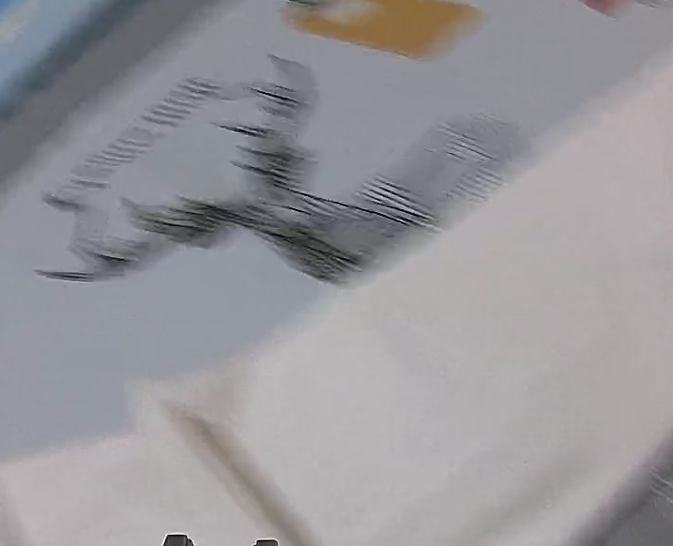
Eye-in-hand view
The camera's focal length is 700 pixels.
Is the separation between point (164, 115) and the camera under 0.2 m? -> No.
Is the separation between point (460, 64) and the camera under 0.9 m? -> Yes.
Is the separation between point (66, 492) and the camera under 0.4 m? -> Yes.
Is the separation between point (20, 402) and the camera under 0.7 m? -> Yes.
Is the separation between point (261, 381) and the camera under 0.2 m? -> No.
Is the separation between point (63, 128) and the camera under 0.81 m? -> Yes.
